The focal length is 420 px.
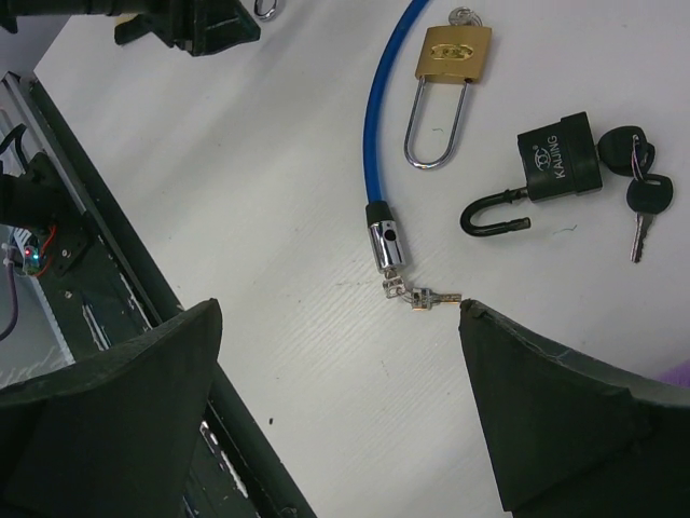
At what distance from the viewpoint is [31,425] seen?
2.30 inches

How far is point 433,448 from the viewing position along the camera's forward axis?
32.5cm

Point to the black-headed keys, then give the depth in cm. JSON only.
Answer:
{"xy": [636, 200], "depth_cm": 29.4}

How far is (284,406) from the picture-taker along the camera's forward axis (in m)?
0.38

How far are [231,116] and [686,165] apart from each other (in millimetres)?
420

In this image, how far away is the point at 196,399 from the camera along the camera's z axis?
0.12m

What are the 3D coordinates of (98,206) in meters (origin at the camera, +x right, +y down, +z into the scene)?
(-0.322, -0.070, 0.547)

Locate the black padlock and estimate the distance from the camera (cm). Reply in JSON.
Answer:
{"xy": [557, 160], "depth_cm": 30.1}

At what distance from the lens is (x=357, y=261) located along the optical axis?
37.9 centimetres

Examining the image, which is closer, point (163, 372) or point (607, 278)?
point (163, 372)

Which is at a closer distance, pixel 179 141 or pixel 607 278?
pixel 607 278

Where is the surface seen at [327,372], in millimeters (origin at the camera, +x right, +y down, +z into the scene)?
(-16, 99, 372)

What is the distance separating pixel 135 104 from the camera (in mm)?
545

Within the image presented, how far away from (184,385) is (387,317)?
257 mm

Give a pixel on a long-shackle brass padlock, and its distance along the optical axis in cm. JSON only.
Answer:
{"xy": [456, 52], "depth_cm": 35.8}

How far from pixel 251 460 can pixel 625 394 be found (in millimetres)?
400

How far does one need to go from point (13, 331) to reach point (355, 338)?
19.47 inches

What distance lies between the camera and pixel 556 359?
0.300 feet

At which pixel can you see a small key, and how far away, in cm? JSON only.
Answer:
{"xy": [433, 299], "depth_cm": 34.3}

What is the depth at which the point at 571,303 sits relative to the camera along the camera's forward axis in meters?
0.30

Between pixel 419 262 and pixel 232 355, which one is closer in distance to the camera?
pixel 419 262
